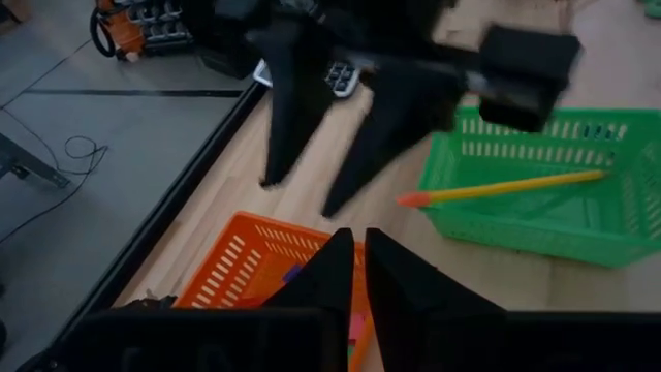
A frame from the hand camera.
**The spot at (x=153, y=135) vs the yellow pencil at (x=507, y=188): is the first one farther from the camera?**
Yes.

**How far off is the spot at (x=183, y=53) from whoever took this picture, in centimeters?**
Approx. 297.5 centimeters.

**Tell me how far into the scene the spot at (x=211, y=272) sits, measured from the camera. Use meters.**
Approx. 0.279 meters.

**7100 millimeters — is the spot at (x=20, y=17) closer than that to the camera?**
Yes.

